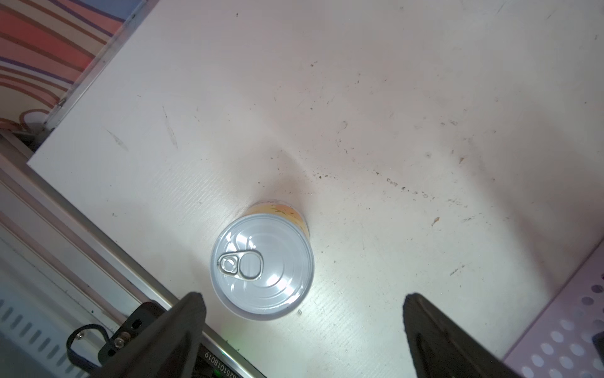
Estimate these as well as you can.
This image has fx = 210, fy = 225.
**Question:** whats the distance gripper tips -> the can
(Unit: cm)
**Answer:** Roughly 6.3 cm.

